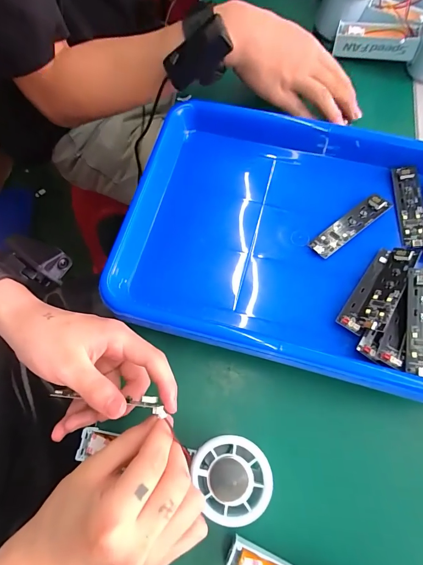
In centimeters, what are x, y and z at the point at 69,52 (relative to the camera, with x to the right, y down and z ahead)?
(-16.3, -25.5, 39.7)

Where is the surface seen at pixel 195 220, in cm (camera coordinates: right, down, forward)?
(-1.9, -6.4, 37.7)

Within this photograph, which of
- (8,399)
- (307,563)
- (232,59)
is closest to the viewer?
(307,563)

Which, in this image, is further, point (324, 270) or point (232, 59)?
point (232, 59)

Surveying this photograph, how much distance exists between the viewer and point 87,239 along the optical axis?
869 mm

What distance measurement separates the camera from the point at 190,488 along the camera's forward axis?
0.215 m

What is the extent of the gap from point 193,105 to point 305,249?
0.650 feet

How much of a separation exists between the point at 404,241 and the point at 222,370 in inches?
8.49

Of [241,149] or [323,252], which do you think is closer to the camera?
[323,252]

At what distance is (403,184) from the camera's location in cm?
36.9

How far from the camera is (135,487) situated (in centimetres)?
19.0

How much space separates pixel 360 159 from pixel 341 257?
0.389 ft

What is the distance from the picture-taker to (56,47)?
395 millimetres

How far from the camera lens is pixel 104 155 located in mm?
632

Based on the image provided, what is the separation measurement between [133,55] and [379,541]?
1.732 feet

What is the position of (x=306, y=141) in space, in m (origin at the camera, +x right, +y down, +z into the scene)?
(0.098, -0.145, 0.380)

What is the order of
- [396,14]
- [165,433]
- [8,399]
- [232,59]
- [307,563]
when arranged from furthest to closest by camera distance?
[396,14], [232,59], [8,399], [307,563], [165,433]

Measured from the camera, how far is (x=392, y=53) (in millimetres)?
471

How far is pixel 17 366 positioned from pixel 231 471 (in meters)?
0.248

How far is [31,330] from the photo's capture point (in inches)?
9.71

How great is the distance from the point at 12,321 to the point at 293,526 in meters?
0.281

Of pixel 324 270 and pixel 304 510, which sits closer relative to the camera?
pixel 304 510

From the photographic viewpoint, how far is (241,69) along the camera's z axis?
40.3 centimetres
